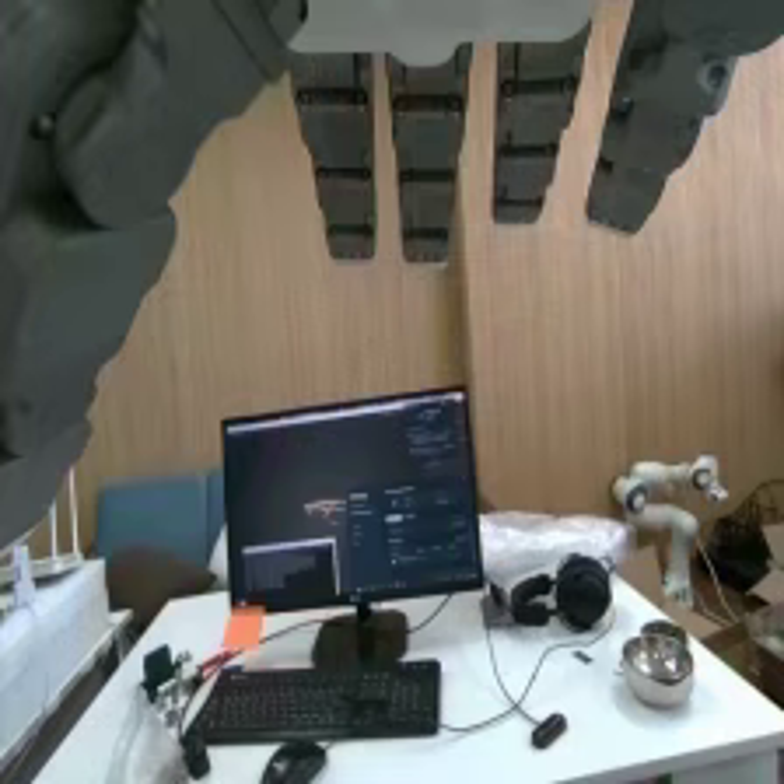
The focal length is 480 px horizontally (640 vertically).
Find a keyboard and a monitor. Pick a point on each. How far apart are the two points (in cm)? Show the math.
Keyboard: pixel (316, 701), depth ≈ 85.6 cm
Monitor: pixel (351, 509), depth ≈ 102.3 cm
Difference across the image ≈ 23.5 cm
Depth difference = 102.3 − 85.6 = 16.7 cm
Total distance = √(difference across the image² + depth difference²) = √(23.5² + 16.7²) = 28.8 cm
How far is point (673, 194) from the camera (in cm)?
278.4
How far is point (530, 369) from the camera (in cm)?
269.5
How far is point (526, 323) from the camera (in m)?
2.685
